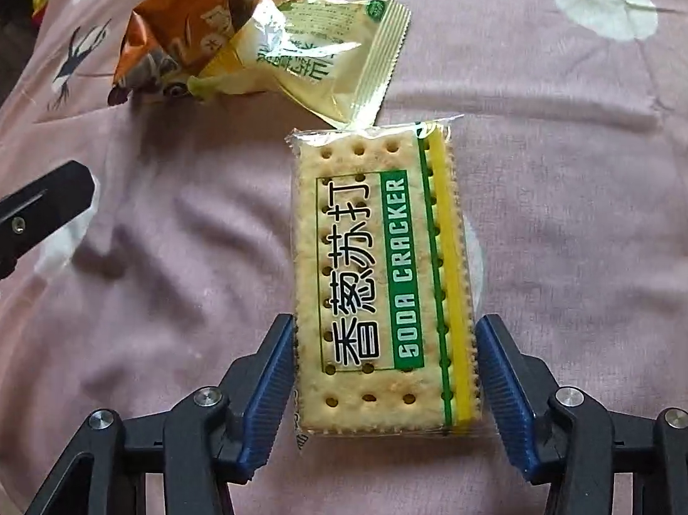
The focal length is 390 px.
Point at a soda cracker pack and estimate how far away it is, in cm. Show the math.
Location: (388, 277)
Edge pixels: (295, 283), (467, 274)
Span in pixels = sqrt((467 - 295)**2 + (283 - 274)**2) = 172 px
True span ~ 5.2 cm
Depth = focal length * true span / span in pixels = 390 * 5.2 / 172 = 11.8 cm
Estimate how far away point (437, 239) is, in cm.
11.5
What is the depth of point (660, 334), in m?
0.11
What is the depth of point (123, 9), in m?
0.24
